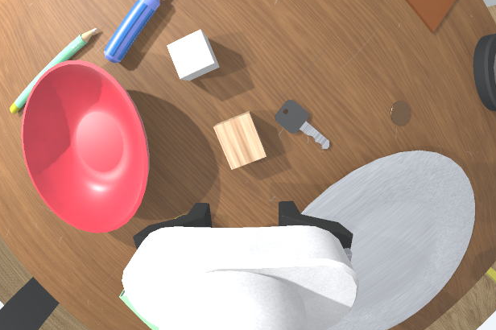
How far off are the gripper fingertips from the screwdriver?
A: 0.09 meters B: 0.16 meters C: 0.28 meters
B: 0.16 meters
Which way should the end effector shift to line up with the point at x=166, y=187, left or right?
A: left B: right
A: left
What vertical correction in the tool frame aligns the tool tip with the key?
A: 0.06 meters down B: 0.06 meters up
B: 0.06 meters up
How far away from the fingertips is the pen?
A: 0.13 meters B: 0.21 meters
B: 0.21 meters
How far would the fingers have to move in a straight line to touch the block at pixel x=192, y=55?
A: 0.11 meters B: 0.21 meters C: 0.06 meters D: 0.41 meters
A: 0.11 meters
